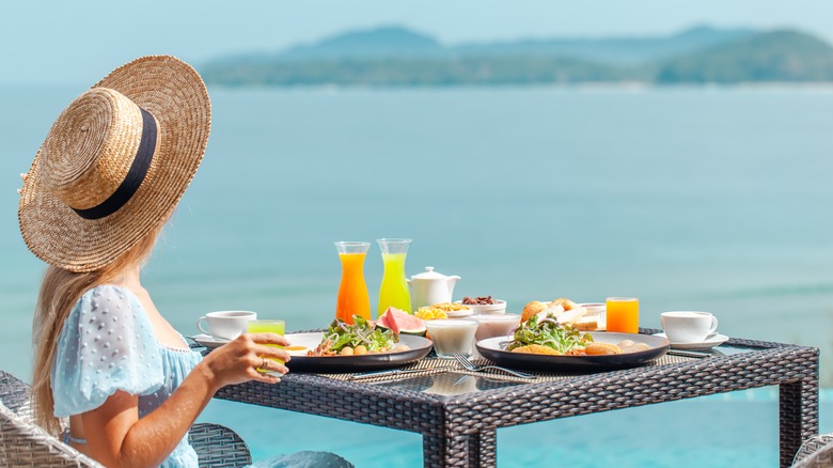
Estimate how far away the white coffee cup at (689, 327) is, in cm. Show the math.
Endpoints: (661, 325), (717, 325)
Physical span ≈ 14.7 cm
Span in the image = 717 - 661 = 56 px
Focal length ≈ 1120 px
Depth = focal length * physical span / span in the image = 1120 * 14.7 / 56 = 294.0 cm
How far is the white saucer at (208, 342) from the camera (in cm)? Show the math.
Endpoints: (187, 337), (230, 341)
Physical span ≈ 11.4 cm
Span in the image = sqrt((230 - 187)^2 + (341 - 337)^2) = 43 px
Depth = focal length * physical span / span in the image = 1120 * 11.4 / 43 = 296.9 cm
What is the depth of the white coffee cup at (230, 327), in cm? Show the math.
Endpoints: (197, 319), (256, 319)
Physical span ≈ 15.7 cm
Span in the image = 256 - 197 = 59 px
Depth = focal length * physical span / span in the image = 1120 * 15.7 / 59 = 298.0 cm
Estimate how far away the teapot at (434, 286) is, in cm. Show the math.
Endpoints: (408, 279), (460, 279)
Physical span ≈ 15.9 cm
Span in the image = 460 - 408 = 52 px
Depth = focal length * physical span / span in the image = 1120 * 15.9 / 52 = 342.5 cm
